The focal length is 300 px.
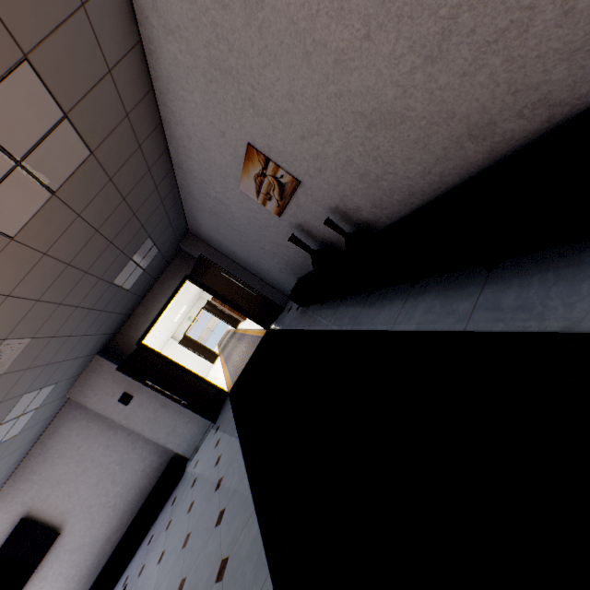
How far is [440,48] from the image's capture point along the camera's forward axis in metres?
1.43

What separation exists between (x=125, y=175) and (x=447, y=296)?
3.56 meters

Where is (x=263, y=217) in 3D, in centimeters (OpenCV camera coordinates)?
(-45, -111, 420)

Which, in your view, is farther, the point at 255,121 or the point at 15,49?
the point at 255,121

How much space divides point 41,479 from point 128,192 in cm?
667

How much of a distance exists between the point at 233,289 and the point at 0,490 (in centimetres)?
626

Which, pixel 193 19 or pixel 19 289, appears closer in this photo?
pixel 193 19

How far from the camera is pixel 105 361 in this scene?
645 centimetres

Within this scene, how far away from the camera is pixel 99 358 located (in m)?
6.42

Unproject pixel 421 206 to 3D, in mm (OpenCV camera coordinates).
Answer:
(1031, -716, 2400)

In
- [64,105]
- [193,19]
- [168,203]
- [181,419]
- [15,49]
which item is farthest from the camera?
[181,419]

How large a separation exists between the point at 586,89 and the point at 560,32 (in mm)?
281

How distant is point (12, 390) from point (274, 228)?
4207 millimetres

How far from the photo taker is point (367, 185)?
2.52 metres

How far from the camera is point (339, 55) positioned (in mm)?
1705

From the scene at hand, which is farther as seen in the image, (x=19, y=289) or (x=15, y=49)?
(x=19, y=289)

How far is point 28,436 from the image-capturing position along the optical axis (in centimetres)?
562

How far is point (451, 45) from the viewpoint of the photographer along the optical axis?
1.39 metres

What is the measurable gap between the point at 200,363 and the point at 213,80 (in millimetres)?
17151

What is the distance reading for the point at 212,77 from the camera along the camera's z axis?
2.38 m

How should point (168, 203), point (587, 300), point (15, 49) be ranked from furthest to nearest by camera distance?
point (168, 203) → point (15, 49) → point (587, 300)

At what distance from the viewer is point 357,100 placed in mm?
1886

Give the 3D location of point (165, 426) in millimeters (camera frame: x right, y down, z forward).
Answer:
(-2905, 2947, 6617)
